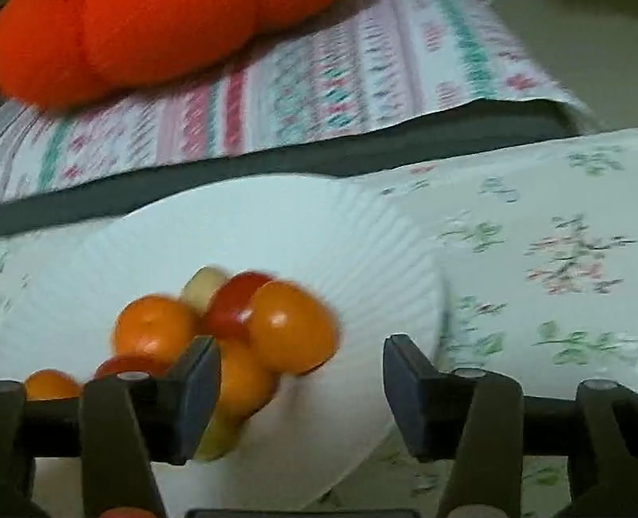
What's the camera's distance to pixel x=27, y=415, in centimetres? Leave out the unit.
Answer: 8.1
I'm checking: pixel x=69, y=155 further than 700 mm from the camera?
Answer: No
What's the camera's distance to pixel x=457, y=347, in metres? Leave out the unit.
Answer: 0.247
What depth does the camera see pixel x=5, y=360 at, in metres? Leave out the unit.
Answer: 0.251
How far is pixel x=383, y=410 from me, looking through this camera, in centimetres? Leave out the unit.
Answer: 18.4
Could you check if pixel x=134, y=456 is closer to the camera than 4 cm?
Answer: No
